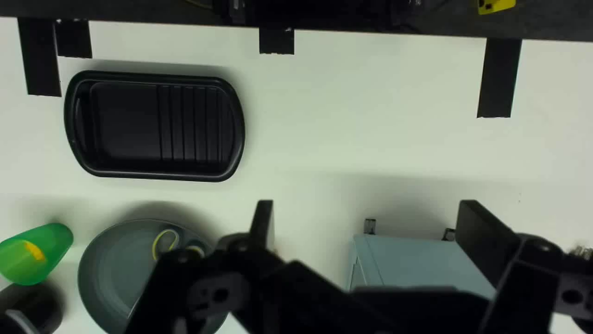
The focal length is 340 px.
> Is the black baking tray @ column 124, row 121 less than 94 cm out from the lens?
Yes
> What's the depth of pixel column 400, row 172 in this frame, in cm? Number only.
53.1
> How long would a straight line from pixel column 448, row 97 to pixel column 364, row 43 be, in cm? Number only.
14.7
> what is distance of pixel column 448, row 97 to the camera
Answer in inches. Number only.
19.6
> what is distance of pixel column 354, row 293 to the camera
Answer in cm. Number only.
9.5
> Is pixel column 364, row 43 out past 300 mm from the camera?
Yes
